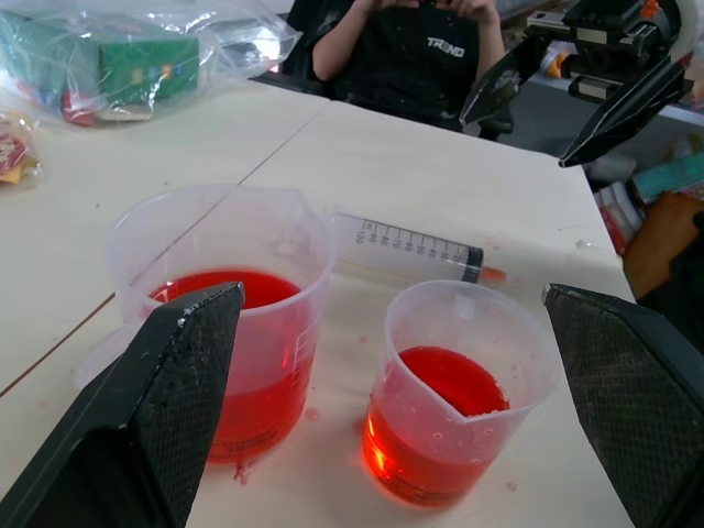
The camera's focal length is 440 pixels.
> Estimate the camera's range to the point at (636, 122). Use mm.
About 203 millimeters.
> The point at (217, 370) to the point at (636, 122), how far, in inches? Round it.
Looks like 9 inches.
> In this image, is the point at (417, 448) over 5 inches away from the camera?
Yes
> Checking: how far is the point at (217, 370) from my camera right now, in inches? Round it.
I'd estimate 3 inches.
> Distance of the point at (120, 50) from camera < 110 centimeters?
Yes
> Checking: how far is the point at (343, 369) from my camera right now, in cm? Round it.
That's 27 centimeters.
